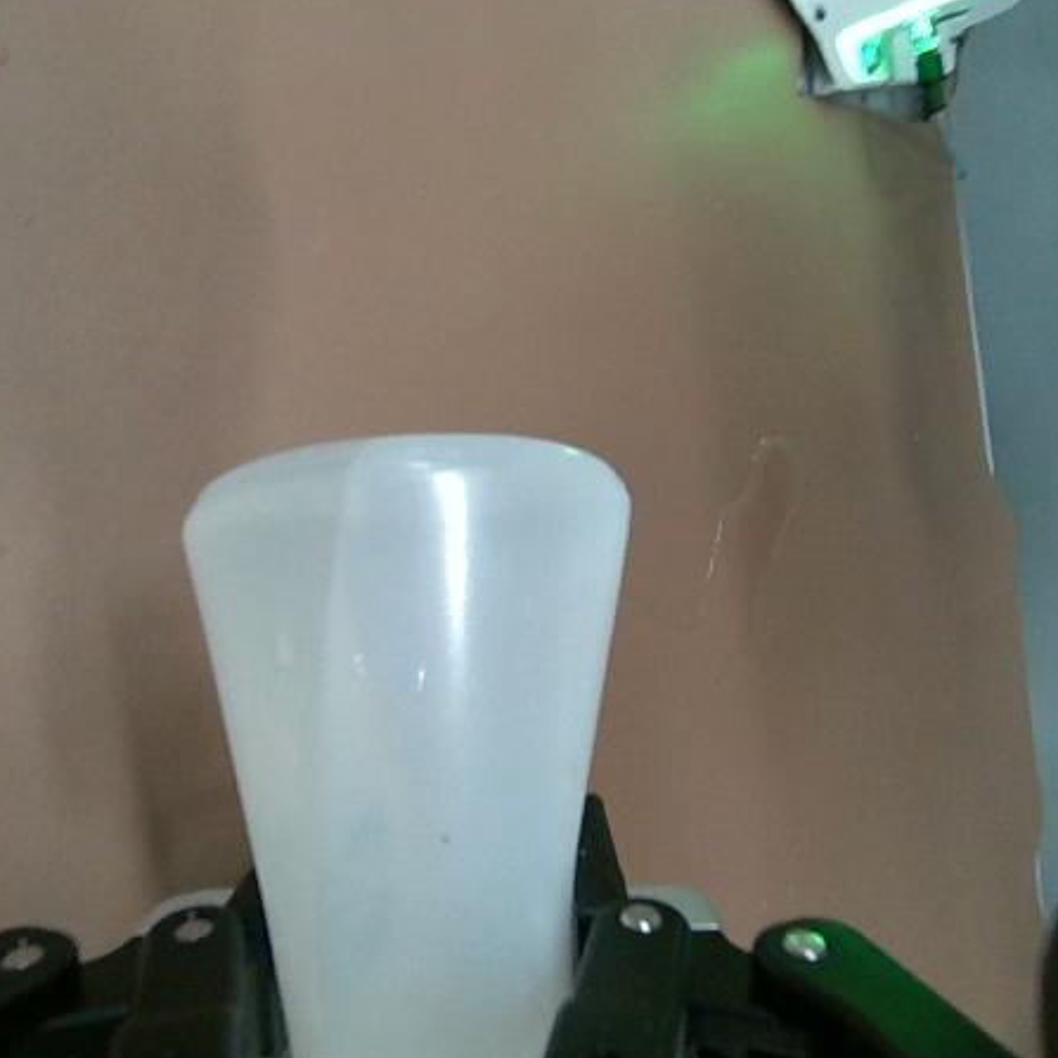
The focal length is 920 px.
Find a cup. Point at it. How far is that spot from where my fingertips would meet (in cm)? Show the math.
Where the fingertips would meet: pixel (447, 839), depth ~ 16.4 cm
Cup: pixel (410, 590), depth ~ 11.3 cm
Ahead = object depth - fingertip depth = 11.3 - 16.4 = -5.1 cm
Right of the fingertips ~ -0.1 cm
Down from the fingertips ~ -4.9 cm
Straight-line distance = sqrt(ahead**2 + right**2 + down**2) = sqrt((-5.1)**2 + (-0.1)**2 + (-4.9)**2) = 7.1 cm
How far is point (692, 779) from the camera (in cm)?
41.1
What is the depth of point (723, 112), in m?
0.45
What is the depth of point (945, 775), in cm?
57.5
